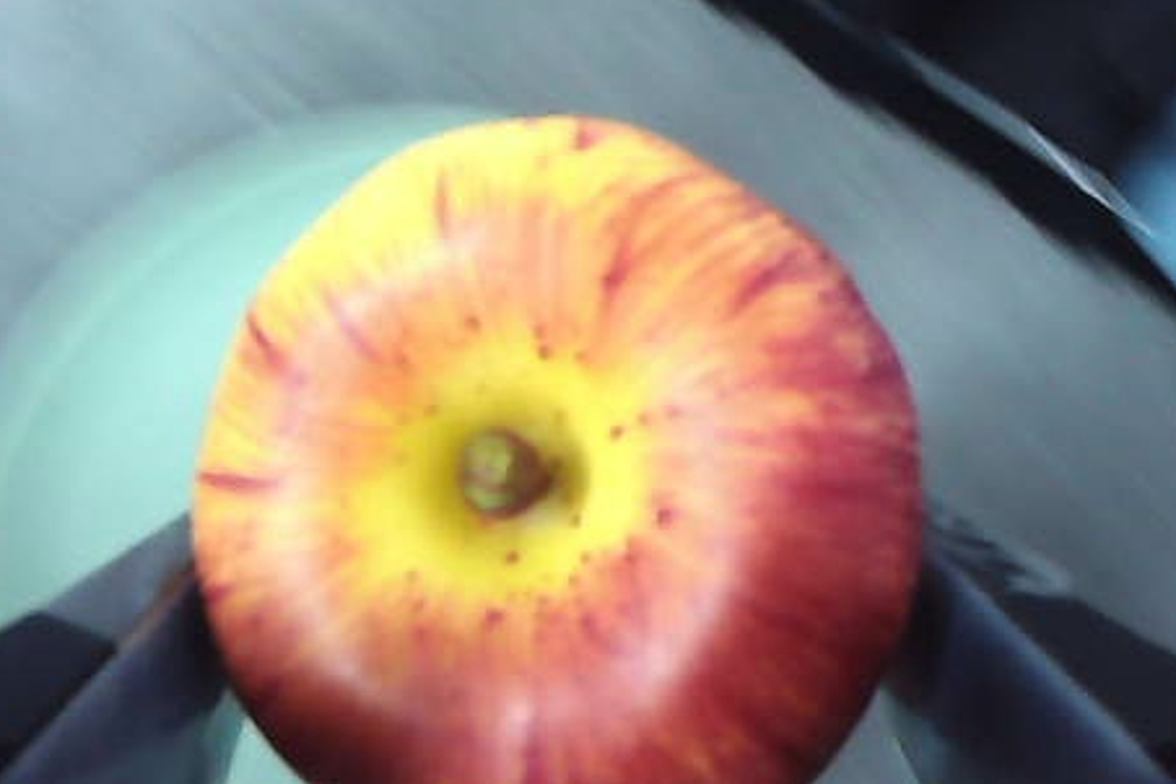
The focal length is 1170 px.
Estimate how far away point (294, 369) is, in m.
0.114
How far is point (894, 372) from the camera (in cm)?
11.2
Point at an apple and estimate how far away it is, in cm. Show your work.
Location: (556, 520)
Edge pixels: (246, 312), (867, 700)
Apparent size = sqrt((867 - 246)^2 + (700 - 312)^2) = 732 px
Real size ≈ 7.1 cm
Depth = focal length * real size / apparent size = 1170 * 7.1 / 732 = 11.3 cm
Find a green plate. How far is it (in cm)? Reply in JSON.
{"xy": [71, 463], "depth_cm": 30.7}
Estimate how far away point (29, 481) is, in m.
0.305
